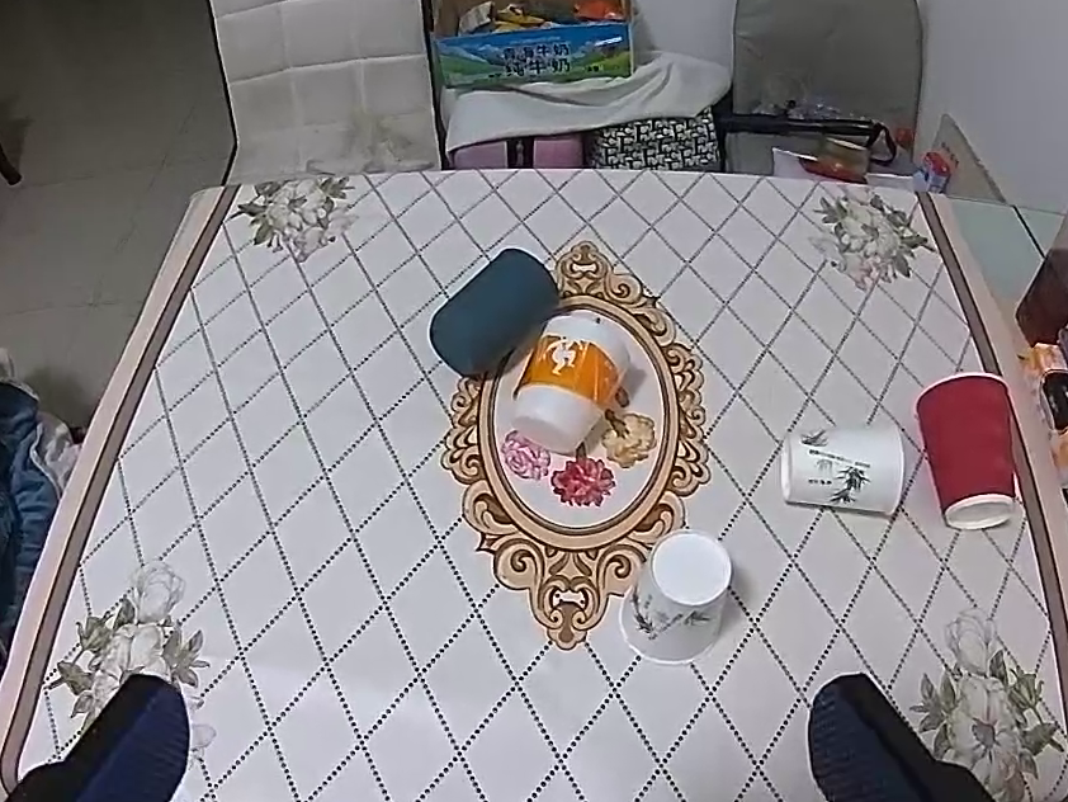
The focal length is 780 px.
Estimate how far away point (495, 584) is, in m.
0.532
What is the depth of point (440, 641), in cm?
51.1
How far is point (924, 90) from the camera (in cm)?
119.7
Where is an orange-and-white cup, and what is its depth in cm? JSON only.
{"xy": [570, 383], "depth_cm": 55.3}
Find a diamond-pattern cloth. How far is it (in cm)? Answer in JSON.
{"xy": [364, 609], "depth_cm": 52.8}
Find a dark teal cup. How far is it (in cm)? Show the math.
Pixel: (494, 311)
Opposite edges: (444, 365), (543, 266)
Size in pixels = √((543 − 444)² + (365 − 266)²) = 140 px
Real size ≈ 11.4 cm
Distance from the camera = focal length × real size / size in pixels = 780 × 11.4 / 140 = 63.5 cm
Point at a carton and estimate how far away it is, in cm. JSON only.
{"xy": [535, 26], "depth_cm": 118.5}
